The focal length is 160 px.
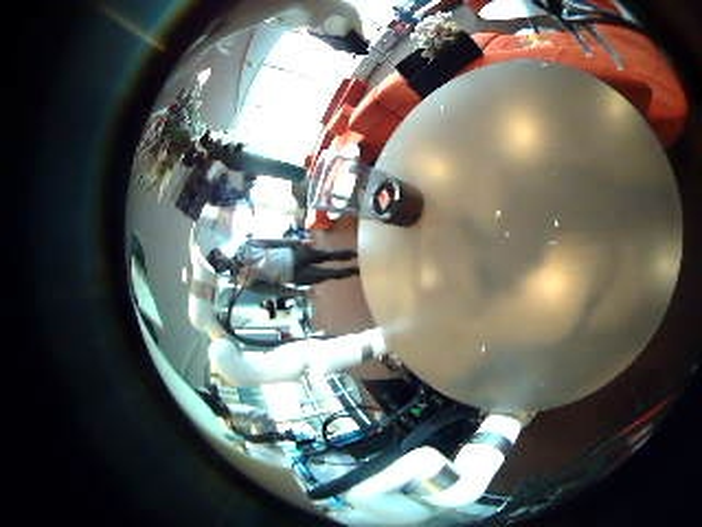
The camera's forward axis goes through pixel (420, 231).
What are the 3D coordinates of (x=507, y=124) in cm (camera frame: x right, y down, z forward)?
(18.6, -23.4, 29.0)

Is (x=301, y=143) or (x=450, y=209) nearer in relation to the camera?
(x=450, y=209)

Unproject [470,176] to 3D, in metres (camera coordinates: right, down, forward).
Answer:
(0.107, -0.121, 0.343)

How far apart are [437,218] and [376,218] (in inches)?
5.64

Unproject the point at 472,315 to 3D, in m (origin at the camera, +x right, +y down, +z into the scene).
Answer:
(0.103, 0.167, 0.302)

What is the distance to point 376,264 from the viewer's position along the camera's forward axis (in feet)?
1.753

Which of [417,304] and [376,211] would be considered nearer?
[376,211]

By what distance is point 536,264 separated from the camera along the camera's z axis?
240 millimetres

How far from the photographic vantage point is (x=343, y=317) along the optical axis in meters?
2.294

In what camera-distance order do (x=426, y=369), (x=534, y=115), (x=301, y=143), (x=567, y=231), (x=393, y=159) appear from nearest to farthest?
(x=567, y=231) < (x=534, y=115) < (x=426, y=369) < (x=393, y=159) < (x=301, y=143)

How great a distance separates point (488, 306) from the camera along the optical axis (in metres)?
0.285

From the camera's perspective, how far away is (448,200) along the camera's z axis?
1.232 feet

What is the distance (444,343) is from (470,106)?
1.941 feet

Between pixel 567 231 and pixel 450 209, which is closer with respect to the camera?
pixel 567 231

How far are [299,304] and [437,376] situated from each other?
4.959m

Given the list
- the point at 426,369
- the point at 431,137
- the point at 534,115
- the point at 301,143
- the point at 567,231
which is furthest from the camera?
the point at 301,143

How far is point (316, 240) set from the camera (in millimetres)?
3604

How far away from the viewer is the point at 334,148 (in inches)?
91.03

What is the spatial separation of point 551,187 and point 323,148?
4476 millimetres

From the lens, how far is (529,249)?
251mm

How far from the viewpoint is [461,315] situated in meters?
0.318

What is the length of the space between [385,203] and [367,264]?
310 mm

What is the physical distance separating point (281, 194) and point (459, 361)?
548.9cm
